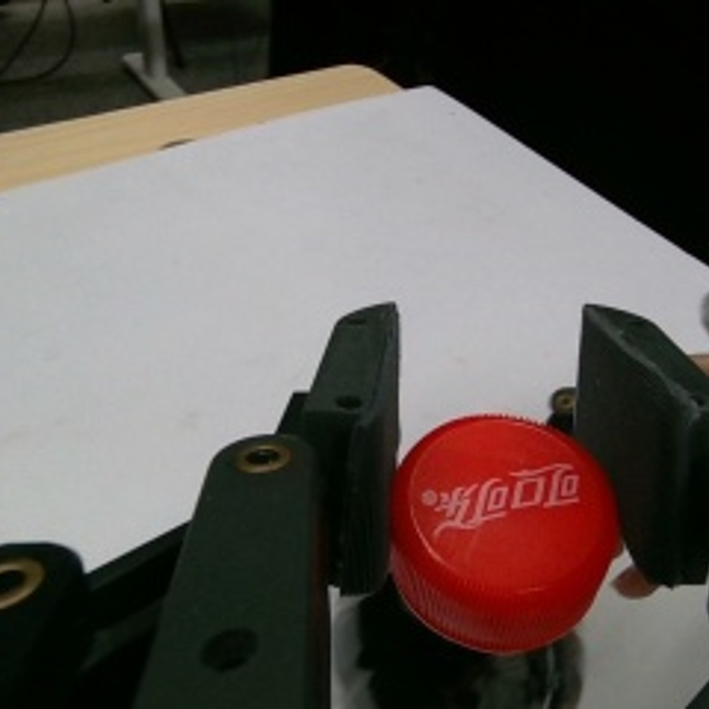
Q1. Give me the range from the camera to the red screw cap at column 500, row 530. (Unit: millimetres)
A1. ~87 millimeters

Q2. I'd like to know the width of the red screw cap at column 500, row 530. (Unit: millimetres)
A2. ~31 millimeters

